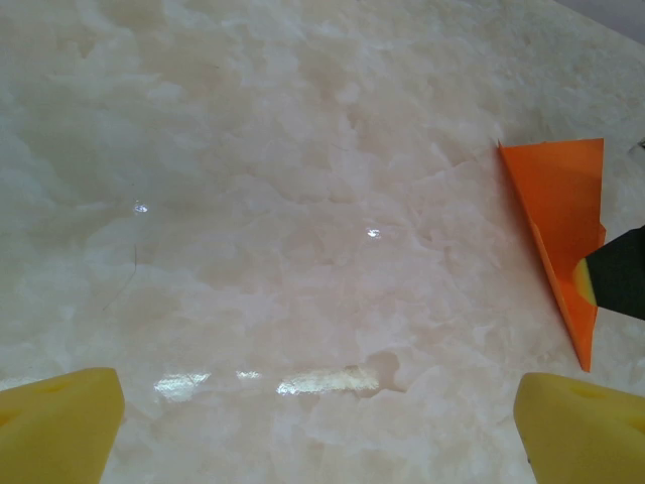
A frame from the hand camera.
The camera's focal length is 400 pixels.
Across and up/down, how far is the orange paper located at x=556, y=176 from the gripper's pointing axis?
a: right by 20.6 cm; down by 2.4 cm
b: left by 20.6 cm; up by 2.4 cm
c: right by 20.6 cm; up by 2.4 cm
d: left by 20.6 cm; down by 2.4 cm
a: right by 20.6 cm; down by 2.4 cm

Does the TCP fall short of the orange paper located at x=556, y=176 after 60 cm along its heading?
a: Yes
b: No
b: No

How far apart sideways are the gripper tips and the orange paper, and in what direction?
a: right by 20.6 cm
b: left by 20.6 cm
a: right by 20.6 cm

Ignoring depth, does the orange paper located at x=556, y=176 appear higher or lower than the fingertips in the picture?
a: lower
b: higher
b: higher

